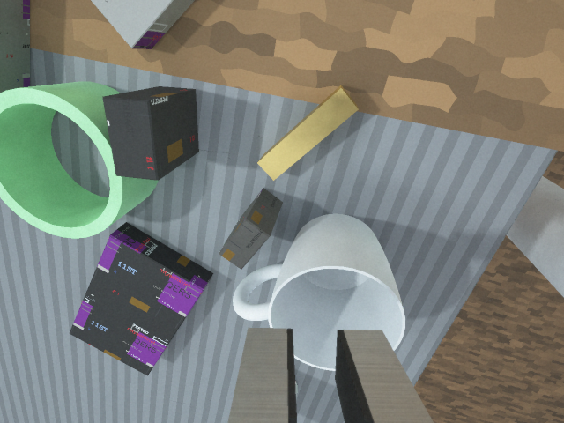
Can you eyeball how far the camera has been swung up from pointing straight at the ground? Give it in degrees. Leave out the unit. 27
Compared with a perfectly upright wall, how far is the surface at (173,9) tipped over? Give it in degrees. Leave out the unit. 0
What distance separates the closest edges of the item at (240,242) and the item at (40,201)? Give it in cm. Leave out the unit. 6
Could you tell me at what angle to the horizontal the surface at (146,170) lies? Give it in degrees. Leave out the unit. 0
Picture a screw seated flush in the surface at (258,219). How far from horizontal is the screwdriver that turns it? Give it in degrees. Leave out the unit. 0
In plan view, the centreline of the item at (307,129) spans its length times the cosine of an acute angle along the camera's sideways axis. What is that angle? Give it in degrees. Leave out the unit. 43
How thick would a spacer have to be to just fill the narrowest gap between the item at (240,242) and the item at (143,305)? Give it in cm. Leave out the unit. 6
